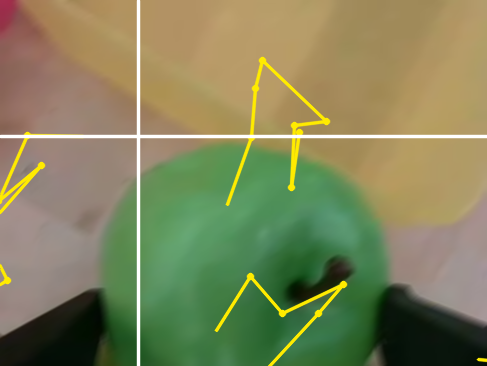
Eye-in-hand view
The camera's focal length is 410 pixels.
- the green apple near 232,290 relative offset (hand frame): 4 mm to the left / 18 mm up / 27 mm back
